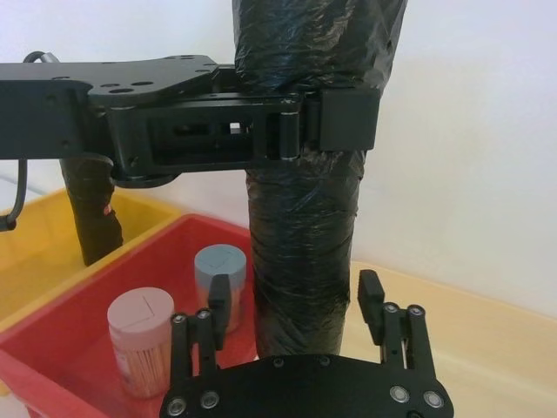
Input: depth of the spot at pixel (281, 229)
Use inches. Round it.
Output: Approx. 5 inches.
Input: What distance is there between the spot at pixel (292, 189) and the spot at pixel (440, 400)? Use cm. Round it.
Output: Approx. 8 centimetres.
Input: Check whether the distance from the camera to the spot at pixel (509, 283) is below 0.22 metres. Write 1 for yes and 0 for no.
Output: 0
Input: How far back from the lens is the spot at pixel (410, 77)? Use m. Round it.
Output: Approx. 0.29 metres.
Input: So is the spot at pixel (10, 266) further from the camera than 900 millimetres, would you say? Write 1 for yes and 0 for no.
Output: 0
